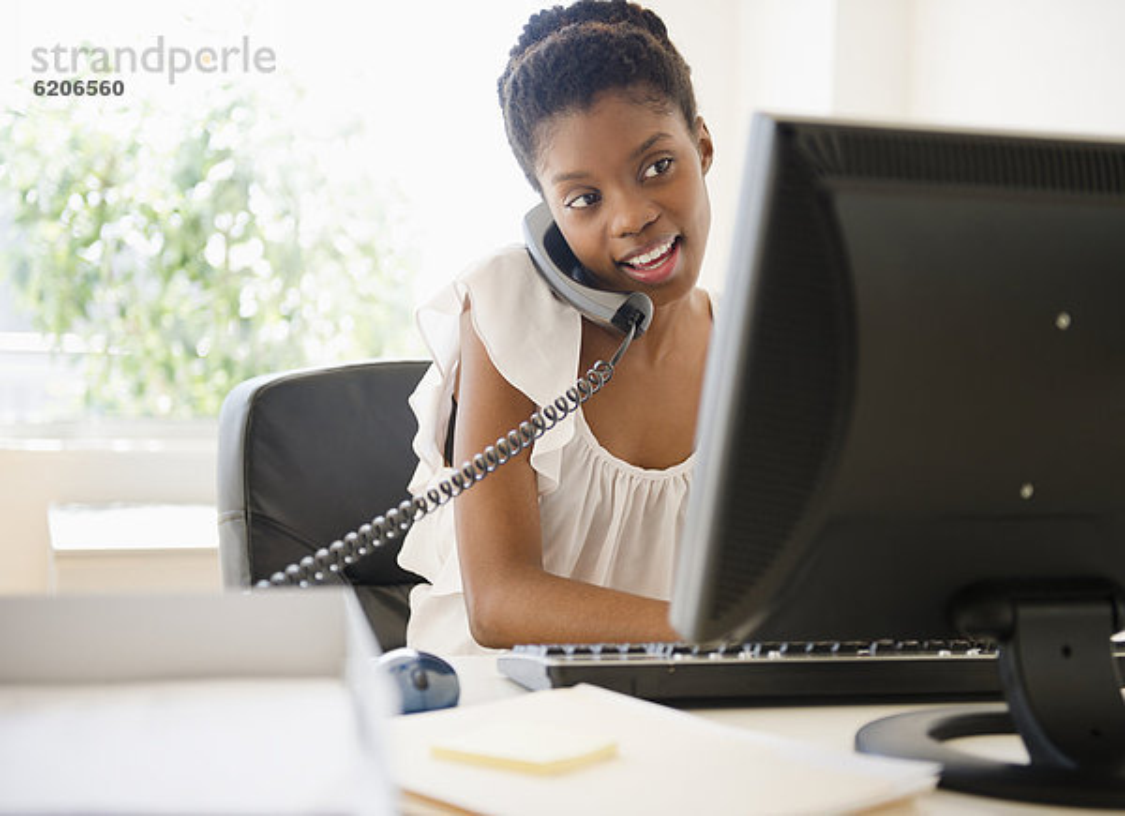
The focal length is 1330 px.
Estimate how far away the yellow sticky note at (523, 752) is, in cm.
70.4
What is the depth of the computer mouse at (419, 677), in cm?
88.9
